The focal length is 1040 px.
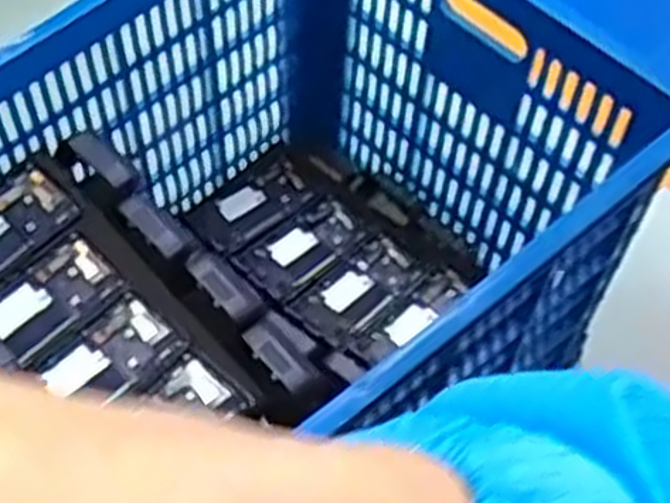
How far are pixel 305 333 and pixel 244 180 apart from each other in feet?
0.848

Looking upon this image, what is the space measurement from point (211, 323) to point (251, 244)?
1.095 ft

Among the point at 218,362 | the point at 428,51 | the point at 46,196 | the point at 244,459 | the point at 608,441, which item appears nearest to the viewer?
the point at 244,459

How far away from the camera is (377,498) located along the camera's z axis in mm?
198

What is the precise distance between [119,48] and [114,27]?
24mm

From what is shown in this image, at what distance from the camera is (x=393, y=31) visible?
1.175 meters

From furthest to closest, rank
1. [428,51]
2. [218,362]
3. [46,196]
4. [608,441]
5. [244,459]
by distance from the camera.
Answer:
[428,51] → [46,196] → [218,362] → [608,441] → [244,459]

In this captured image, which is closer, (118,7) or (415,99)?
(118,7)

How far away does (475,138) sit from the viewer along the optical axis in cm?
117.8

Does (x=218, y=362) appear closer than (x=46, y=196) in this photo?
Yes

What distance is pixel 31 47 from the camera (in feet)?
3.274

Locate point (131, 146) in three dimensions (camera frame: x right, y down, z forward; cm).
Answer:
(-22.0, -11.4, 112.2)

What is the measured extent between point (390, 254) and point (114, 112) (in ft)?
1.159

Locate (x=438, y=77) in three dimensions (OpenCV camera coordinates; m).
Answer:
(0.108, -0.185, 1.167)

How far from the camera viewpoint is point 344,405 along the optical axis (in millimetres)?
766

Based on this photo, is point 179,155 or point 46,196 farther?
point 179,155

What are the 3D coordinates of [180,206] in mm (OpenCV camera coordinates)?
(-180, -53, 1213)

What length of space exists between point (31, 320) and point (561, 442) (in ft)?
2.393

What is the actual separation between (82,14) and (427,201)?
0.487m

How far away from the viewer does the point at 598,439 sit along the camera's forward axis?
0.780ft

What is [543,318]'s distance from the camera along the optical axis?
1.044m

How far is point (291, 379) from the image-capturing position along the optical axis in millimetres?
865

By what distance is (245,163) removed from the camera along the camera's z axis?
1.282 metres
